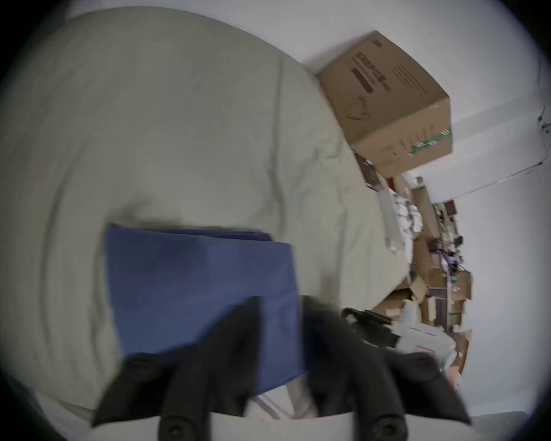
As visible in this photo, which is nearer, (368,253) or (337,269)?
(337,269)

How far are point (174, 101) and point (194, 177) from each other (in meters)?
0.155

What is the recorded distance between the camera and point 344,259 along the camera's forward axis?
384 millimetres

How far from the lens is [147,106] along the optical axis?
190mm

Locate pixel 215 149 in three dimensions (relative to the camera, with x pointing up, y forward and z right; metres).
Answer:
(0.112, 0.252, -0.093)

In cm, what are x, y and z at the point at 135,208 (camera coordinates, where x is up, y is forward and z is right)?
(1.5, 16.1, -16.2)

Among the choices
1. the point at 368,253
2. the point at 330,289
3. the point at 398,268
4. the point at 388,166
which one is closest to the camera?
the point at 330,289

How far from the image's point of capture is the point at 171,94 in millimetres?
220

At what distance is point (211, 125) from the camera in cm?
25.7

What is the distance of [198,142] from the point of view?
0.236 meters

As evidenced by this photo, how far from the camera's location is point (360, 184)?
1.901 feet

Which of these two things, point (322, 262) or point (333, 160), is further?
point (333, 160)

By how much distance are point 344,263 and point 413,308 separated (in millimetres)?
192

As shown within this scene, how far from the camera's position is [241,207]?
0.830ft

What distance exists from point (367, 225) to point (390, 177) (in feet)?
2.184

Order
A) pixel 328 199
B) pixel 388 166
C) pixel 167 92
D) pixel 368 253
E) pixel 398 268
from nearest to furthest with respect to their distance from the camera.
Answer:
pixel 167 92
pixel 328 199
pixel 368 253
pixel 398 268
pixel 388 166

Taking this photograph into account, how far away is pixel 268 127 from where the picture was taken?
0.347m

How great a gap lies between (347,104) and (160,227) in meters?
0.872

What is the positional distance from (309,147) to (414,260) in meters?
1.333

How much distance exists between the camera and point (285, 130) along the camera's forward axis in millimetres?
385

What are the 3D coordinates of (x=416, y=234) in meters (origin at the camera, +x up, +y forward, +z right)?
(-0.102, 1.079, 1.103)

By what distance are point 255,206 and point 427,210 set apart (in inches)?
64.91

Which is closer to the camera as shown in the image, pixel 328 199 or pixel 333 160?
pixel 328 199
